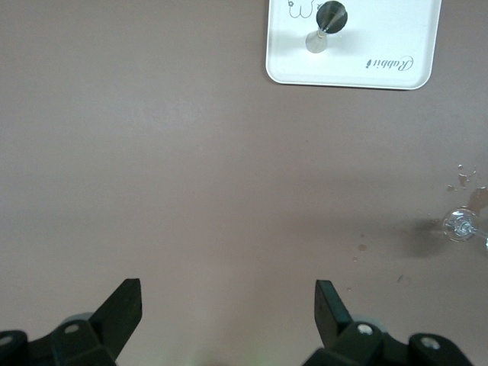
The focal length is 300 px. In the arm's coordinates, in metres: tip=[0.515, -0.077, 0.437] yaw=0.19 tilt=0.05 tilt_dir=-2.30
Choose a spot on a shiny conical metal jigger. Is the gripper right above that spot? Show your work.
Shiny conical metal jigger: at (331, 18)
Where the gripper would land: (250, 190)
Error right in the picture ≈ 0.130 m
Error up in the picture ≈ 0.277 m
Picture right, in the arm's axes = (cos(yaw), sin(yaw)) = (cos(0.19), sin(0.19)) = (0.982, 0.189)
Picture up, in the arm's axes = (-sin(yaw), cos(yaw)) = (-0.189, 0.982)
Move = error right × picture right + error up × picture up = 0.130 × (0.982, 0.189) + 0.277 × (-0.189, 0.982) = (0.075, 0.297) m
Target = tip + move = (0.515, -0.077) + (0.075, 0.297) = (0.590, 0.220) m
Distance to move = √(0.075² + 0.297²) = 0.306 m
Lined up (within 0.02 m)? 0.306 ≥ 0.02, so no
